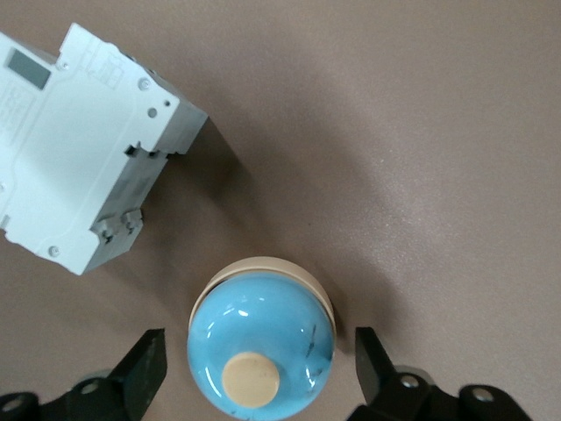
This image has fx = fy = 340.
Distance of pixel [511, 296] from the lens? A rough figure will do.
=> 6 inches
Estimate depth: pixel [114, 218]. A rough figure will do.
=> 5 inches
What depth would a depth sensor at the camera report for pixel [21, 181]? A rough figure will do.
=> 5 inches
